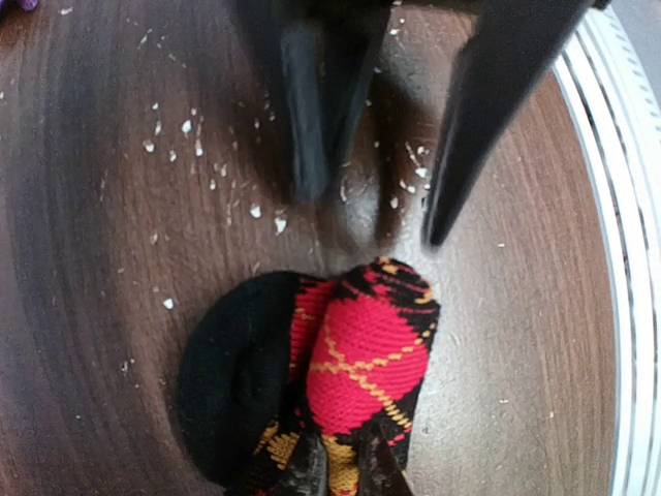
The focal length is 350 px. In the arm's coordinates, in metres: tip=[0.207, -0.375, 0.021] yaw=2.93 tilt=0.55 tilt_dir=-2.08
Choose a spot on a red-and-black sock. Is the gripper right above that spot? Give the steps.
Red-and-black sock: pixel (360, 361)
Going straight down, the gripper lands at: (343, 439)
Error right in the image ≈ 0.000 m
Error up in the image ≈ 0.027 m
Image right, in the arm's axes = (cos(yaw), sin(yaw)) = (cos(2.93), sin(2.93)) = (-0.978, 0.210)
Image up, in the arm's axes = (-sin(yaw), cos(yaw)) = (-0.210, -0.978)
Move = error right * image right + error up * image up = 0.000 * (-0.978, 0.210) + 0.027 * (-0.210, -0.978) = (-0.006, -0.026) m
Goal = tip + move = (0.207, -0.375) + (-0.006, -0.026) = (0.201, -0.401) m
Distance to move = sqrt((-0.006)^2 + (-0.026)^2) = 0.027 m
Lined up (within 0.02 m)? 0.027 >= 0.02, so no
